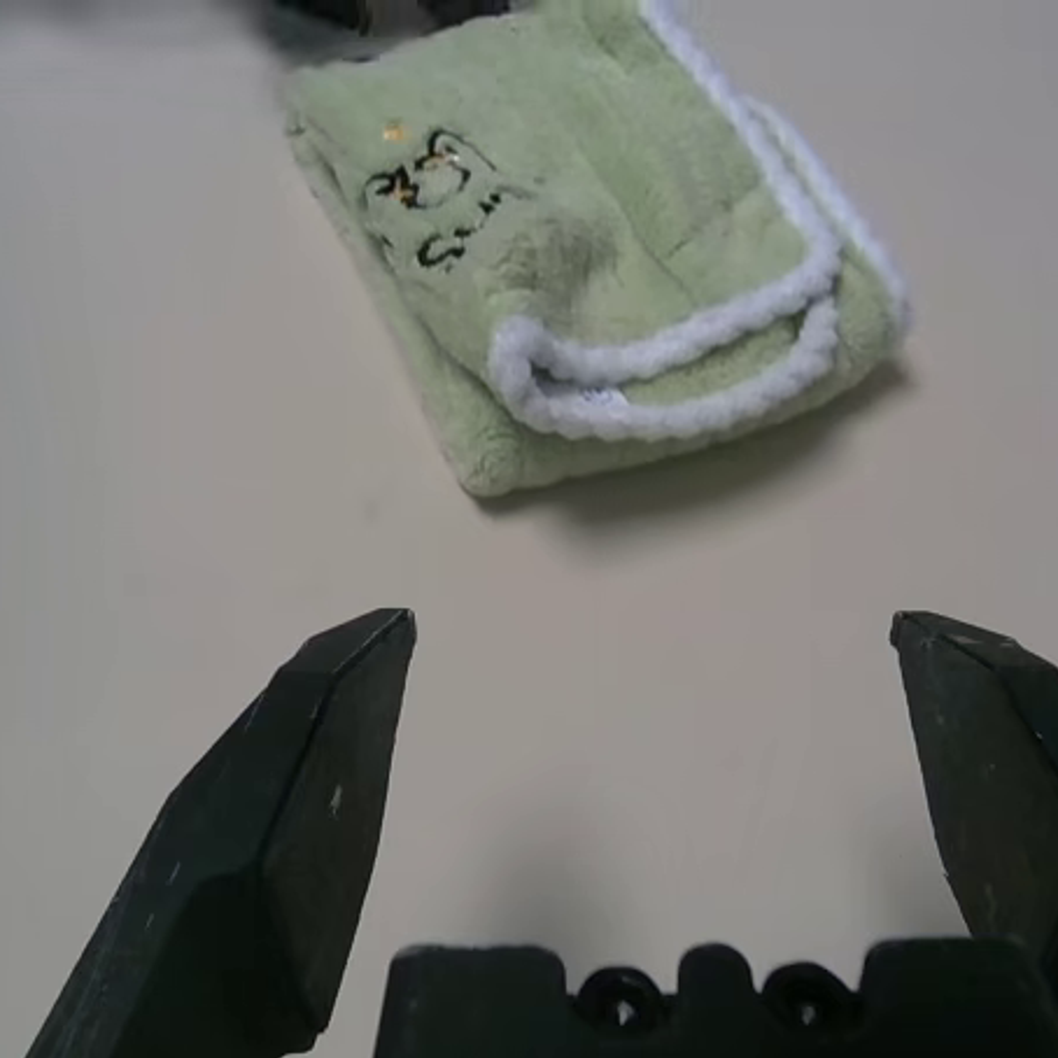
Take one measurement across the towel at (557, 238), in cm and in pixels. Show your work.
True size ≈ 12.5 cm
Edges: (393, 322), (786, 123)
Size in pixels = √((786 − 393)² + (322 − 123)²) = 441 px
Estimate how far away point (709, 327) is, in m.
0.222
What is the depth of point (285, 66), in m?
0.307
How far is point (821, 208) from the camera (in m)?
0.242
